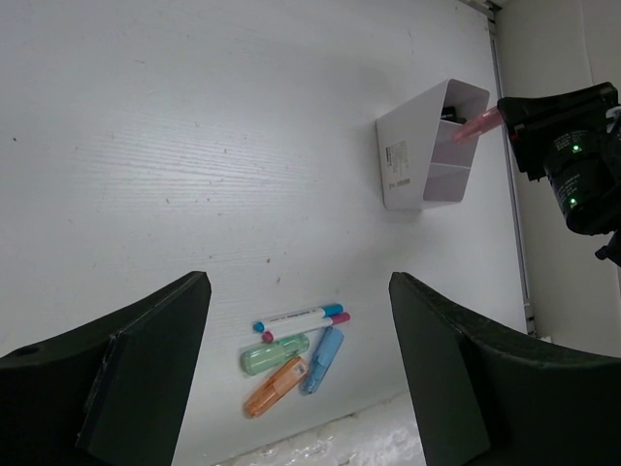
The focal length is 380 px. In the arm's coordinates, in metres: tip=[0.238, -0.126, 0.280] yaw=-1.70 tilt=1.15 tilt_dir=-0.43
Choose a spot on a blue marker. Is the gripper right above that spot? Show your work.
Blue marker: at (328, 347)
Going straight down, the gripper lands at: (155, 294)
Gap right in the image ≈ 0.204 m
Gap up in the image ≈ -0.063 m
Image right, in the arm's axes = (cos(yaw), sin(yaw)) = (cos(-1.70), sin(-1.70)) = (-0.129, -0.992)
Image up, in the arm's axes = (-sin(yaw), cos(yaw)) = (0.992, -0.129)
Move = gap right × image right + gap up × image up = 0.204 × (-0.129, -0.992) + (-0.063) × (0.992, -0.129) = (-0.089, -0.194) m
Target = tip + move = (0.238, -0.126) + (-0.089, -0.194) = (0.149, -0.320) m
Length of the move = √((-0.089)² + (-0.194)²) = 0.213 m
Lined up (within 0.02 m)? 0.213 ≥ 0.02, so no
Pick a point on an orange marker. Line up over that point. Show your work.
Orange marker: at (292, 373)
Going straight down, the gripper lands at: (155, 294)
Gap right in the image ≈ 0.153 m
Gap up in the image ≈ -0.089 m
Image right, in the arm's axes = (cos(yaw), sin(yaw)) = (cos(-1.70), sin(-1.70)) = (-0.129, -0.992)
Image up, in the arm's axes = (-sin(yaw), cos(yaw)) = (0.992, -0.129)
Move = gap right × image right + gap up × image up = 0.153 × (-0.129, -0.992) + (-0.089) × (0.992, -0.129) = (-0.108, -0.140) m
Target = tip + move = (0.238, -0.126) + (-0.108, -0.140) = (0.130, -0.266) m
Length of the move = √((-0.108)² + (-0.140)²) = 0.177 m
Already lined up (within 0.02 m)? 0.177 ≥ 0.02, so no
